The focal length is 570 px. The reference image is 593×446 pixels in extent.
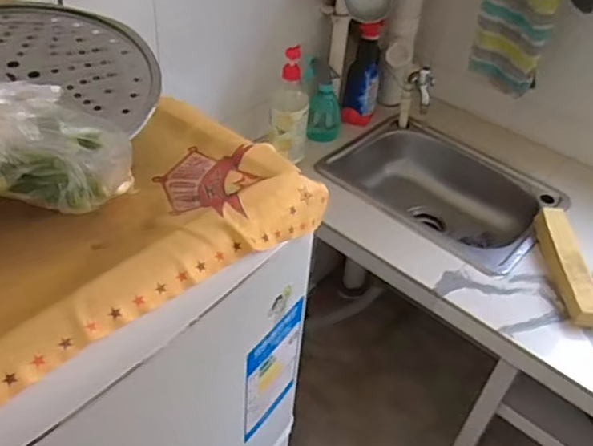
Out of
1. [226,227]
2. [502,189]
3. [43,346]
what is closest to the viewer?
[43,346]

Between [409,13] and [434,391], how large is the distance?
42.44 inches

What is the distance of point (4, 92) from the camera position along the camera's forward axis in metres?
0.359

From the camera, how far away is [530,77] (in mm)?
1197

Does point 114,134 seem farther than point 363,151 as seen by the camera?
No

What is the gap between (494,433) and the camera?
5.109 feet

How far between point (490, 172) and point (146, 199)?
3.345 ft

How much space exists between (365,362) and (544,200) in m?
0.872

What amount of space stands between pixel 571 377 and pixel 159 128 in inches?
29.37

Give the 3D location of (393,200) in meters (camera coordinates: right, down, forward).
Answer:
(0.240, -0.055, 1.427)

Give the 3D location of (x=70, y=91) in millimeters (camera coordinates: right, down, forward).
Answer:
(-183, -106, 463)

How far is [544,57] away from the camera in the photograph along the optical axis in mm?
1277

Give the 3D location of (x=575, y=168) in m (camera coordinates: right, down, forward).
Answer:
(0.662, -0.130, 1.362)

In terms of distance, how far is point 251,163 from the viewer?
51.7 centimetres

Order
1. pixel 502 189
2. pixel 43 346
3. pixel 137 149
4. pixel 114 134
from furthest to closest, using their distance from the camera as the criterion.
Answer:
pixel 502 189, pixel 137 149, pixel 114 134, pixel 43 346

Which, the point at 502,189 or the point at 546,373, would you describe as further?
the point at 502,189

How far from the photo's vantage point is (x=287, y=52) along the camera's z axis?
3.635 ft

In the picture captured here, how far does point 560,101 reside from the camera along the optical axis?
1.305m

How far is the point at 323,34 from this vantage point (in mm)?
1250

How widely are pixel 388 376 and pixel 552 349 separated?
0.933 m

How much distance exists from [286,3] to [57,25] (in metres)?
0.678

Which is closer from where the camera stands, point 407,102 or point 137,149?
point 137,149

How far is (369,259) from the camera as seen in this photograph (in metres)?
1.085
